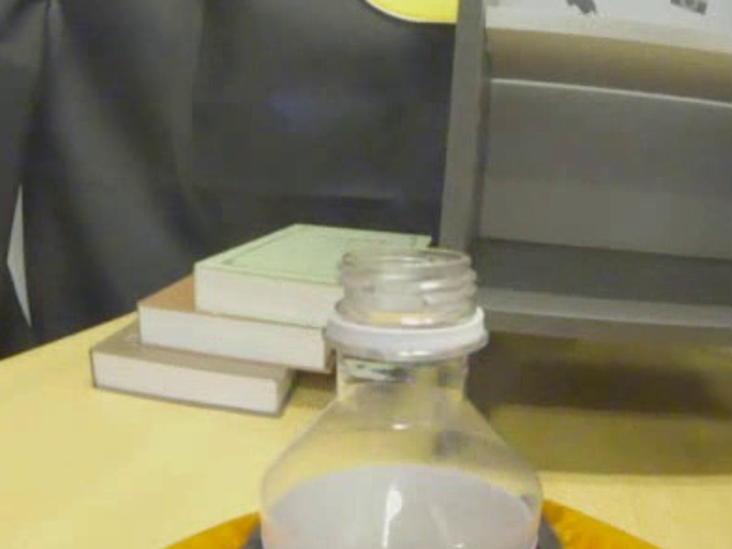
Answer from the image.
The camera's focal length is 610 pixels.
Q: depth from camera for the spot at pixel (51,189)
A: Approximately 0.932 metres.
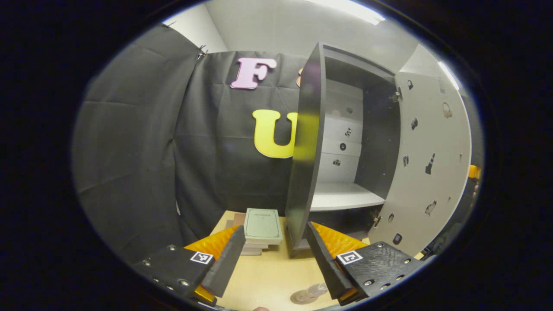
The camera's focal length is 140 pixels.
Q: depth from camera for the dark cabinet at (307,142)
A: Approximately 0.451 metres.
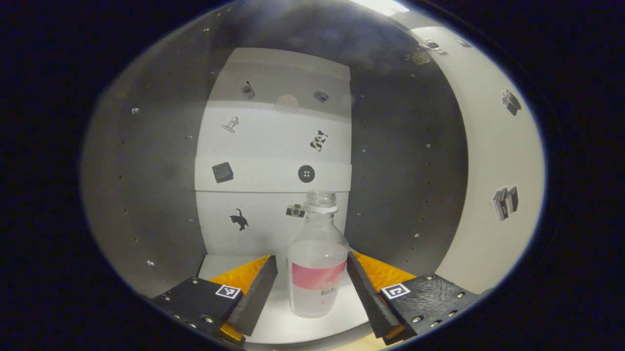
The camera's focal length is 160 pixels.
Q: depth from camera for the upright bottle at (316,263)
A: Approximately 0.112 metres.
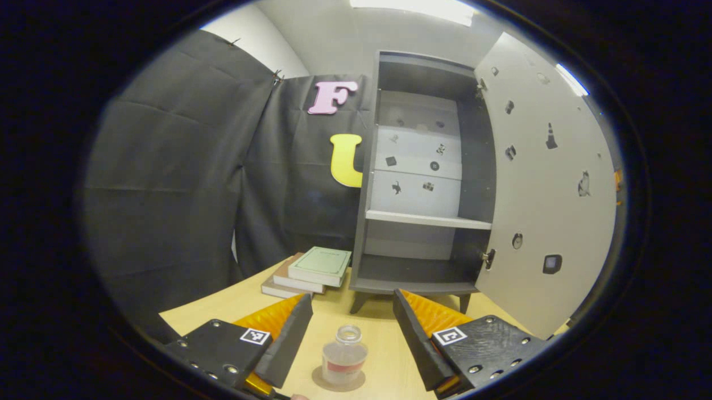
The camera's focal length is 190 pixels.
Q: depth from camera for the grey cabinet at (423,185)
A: Approximately 0.712 metres.
